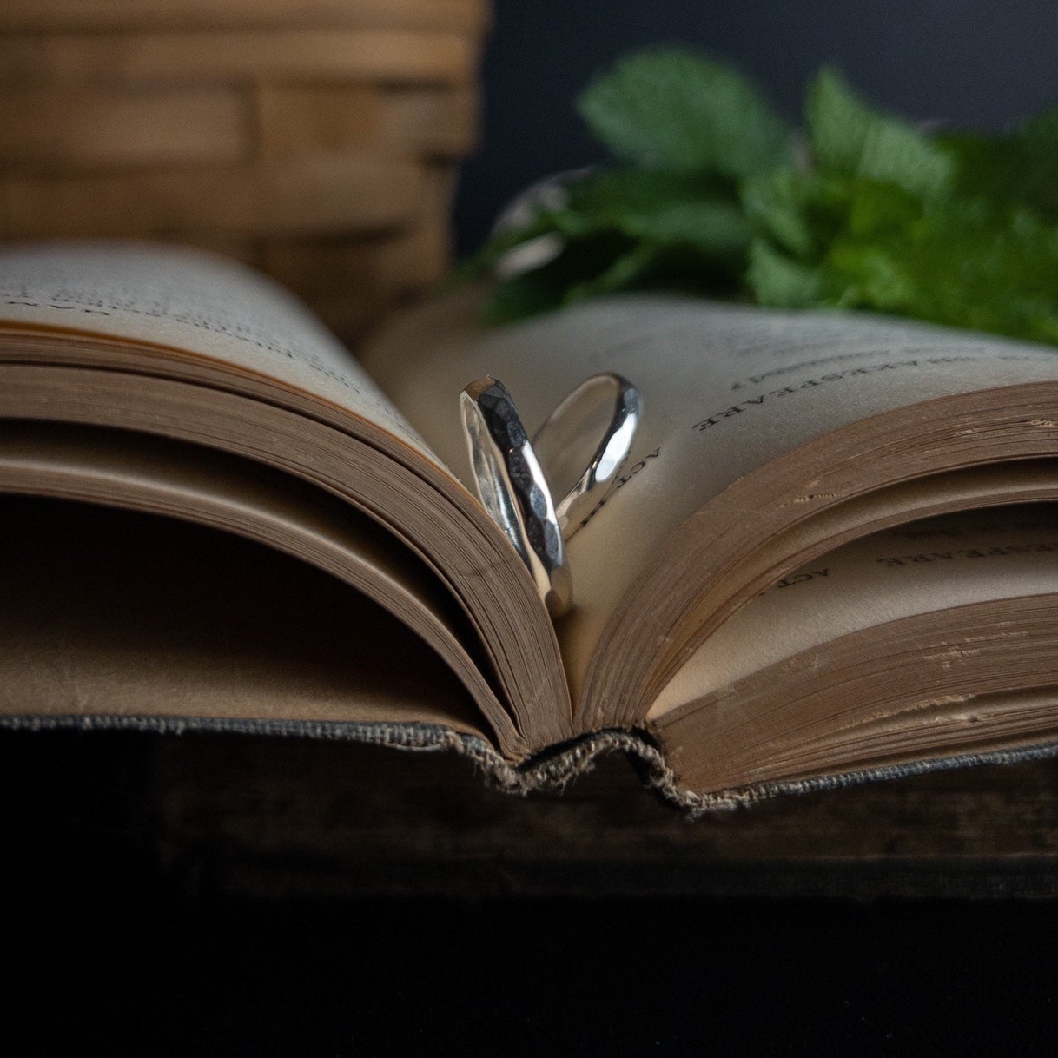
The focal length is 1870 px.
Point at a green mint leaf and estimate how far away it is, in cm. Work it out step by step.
Pixel: (684, 115)
Endpoints: (583, 92), (786, 140)
Size in pixels = √((786 − 583)² + (140 − 92)²) = 209 px
Real size ≈ 2.9 cm
Depth = focal length × real size ÷ size in pixels = 1870 × 2.9 ÷ 209 = 25.9 cm
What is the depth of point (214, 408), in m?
0.161
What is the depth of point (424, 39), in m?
0.290
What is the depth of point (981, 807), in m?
0.174
